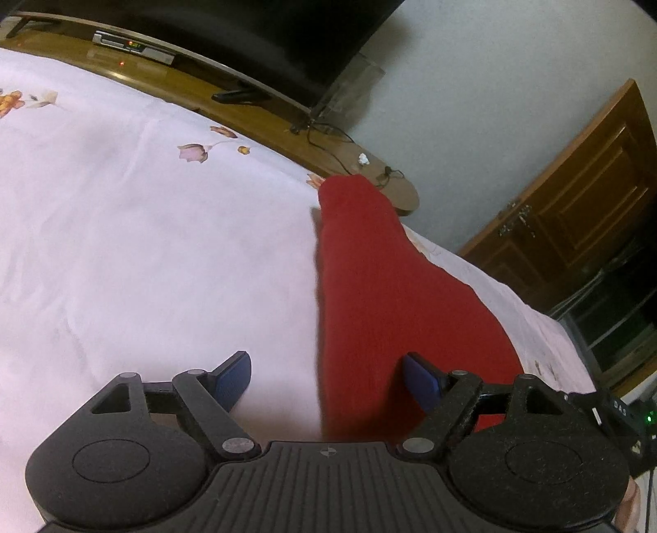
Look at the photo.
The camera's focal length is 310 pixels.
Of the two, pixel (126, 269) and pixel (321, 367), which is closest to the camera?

Pixel (126, 269)

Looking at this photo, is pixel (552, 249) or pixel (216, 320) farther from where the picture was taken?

Pixel (552, 249)

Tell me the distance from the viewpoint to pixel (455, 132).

Around 103.6 centimetres

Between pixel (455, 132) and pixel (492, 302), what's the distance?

Around 84.4 centimetres

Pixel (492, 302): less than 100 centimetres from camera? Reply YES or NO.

YES

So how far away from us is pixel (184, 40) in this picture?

Around 51.4 centimetres

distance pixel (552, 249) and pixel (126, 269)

Around 173.8 centimetres

